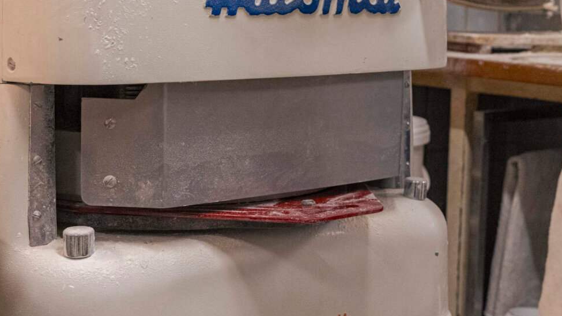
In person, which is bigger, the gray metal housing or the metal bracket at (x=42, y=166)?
Looks like the gray metal housing.
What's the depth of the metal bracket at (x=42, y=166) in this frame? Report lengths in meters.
1.38 m, roughly.
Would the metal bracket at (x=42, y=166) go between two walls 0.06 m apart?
yes
